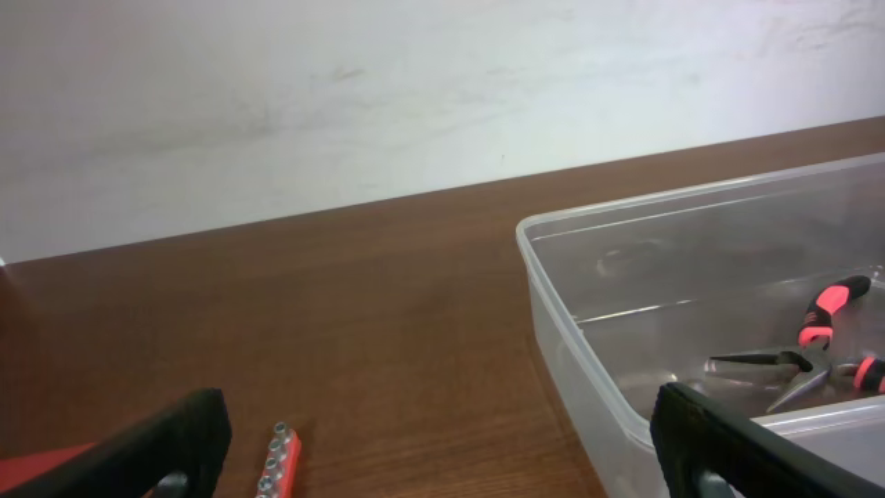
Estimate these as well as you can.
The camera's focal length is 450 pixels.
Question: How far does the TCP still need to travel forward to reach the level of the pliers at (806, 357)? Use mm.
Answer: 155 mm

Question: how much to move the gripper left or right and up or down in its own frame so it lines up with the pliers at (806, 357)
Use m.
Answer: right by 0.232 m, then down by 0.115 m

